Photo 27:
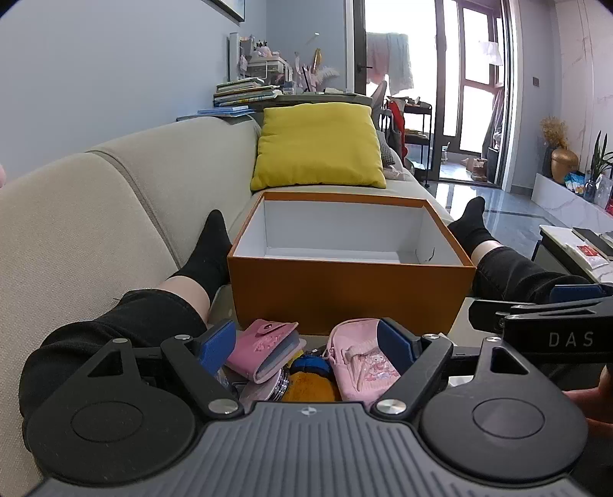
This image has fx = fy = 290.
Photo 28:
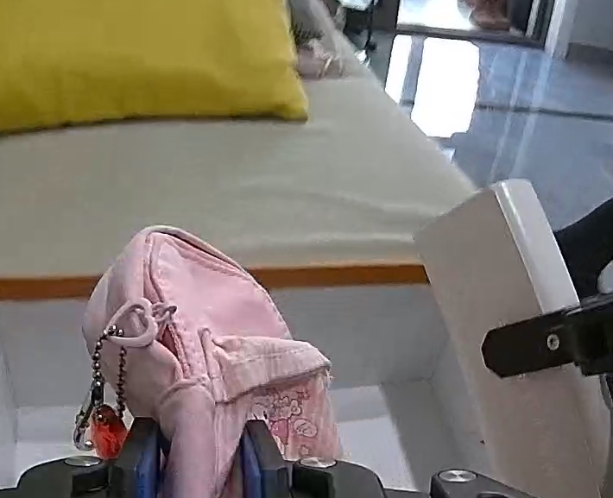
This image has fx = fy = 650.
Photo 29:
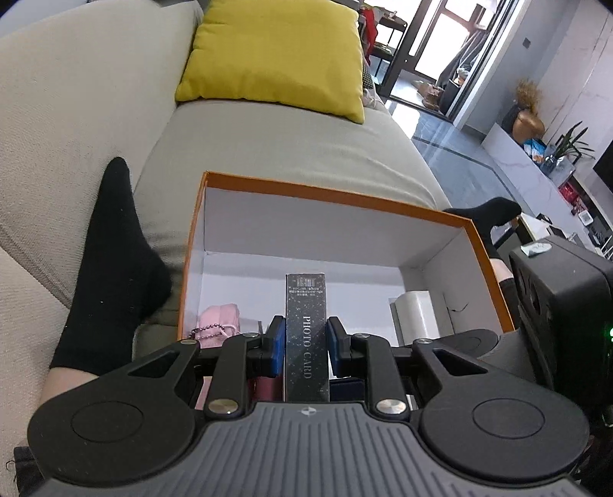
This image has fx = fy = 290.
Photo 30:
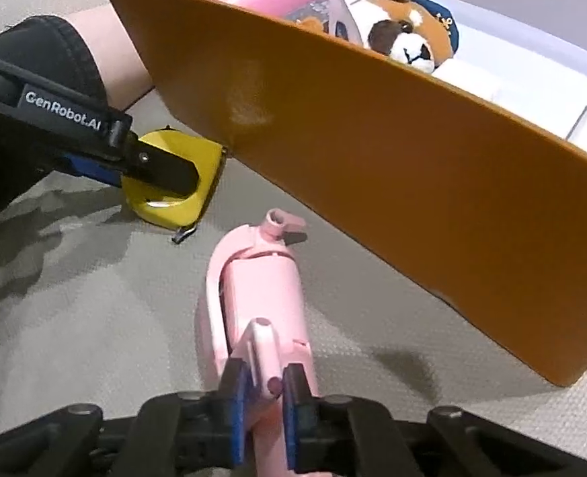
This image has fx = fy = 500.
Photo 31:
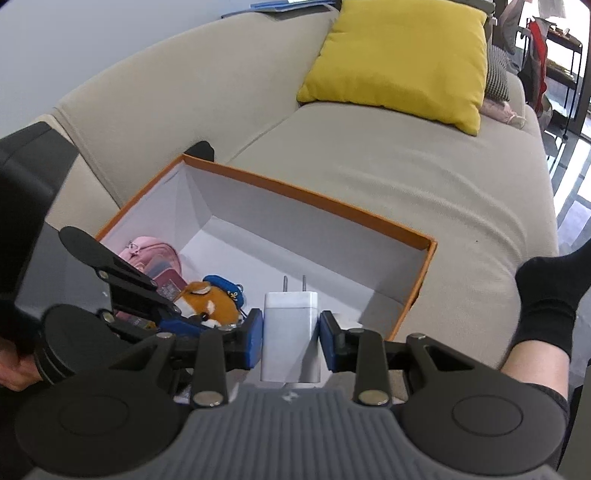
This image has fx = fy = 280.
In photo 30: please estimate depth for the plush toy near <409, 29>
approximately 23.6cm
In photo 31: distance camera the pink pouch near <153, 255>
approximately 28.9cm
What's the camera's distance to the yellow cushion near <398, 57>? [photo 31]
approximately 52.2cm
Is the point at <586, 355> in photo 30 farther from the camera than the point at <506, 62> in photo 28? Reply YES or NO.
NO
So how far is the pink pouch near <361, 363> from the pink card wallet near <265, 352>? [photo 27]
approximately 9.7cm
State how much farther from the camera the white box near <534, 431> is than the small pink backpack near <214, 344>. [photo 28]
approximately 6.0cm
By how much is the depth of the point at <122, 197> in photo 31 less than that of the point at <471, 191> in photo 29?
122.7cm
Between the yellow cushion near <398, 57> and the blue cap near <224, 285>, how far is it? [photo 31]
approximately 61.4cm
